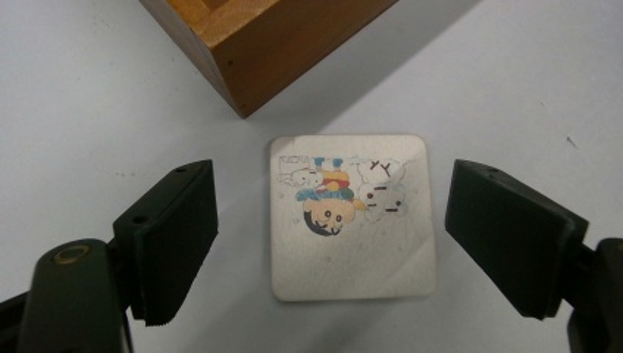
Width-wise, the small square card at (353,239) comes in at 5.7 cm.
